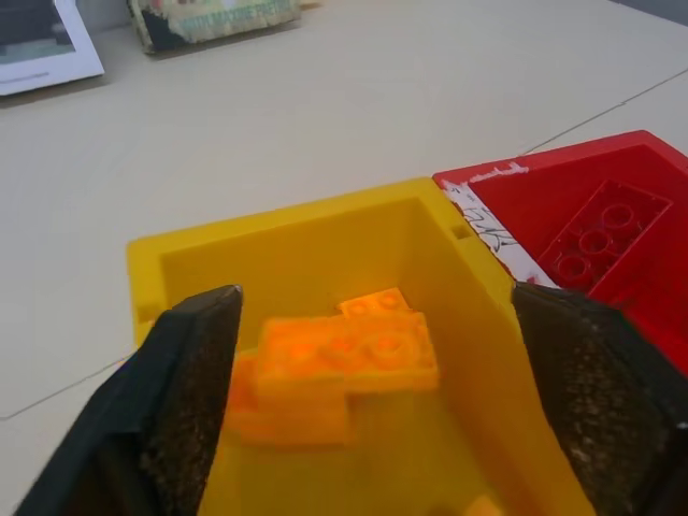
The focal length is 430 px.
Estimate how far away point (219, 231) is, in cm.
14.9
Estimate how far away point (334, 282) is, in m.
0.18
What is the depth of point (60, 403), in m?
0.19
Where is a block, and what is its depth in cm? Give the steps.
Position in the image: (383, 301)
Edge pixels: (338, 307), (404, 298)
Span in pixels = √((404 - 338)² + (307 - 298)²) = 67 px
Physical span ≈ 3.0 cm
Depth = focal length · physical span / span in pixels = 430 · 3.0 / 67 = 19.3 cm
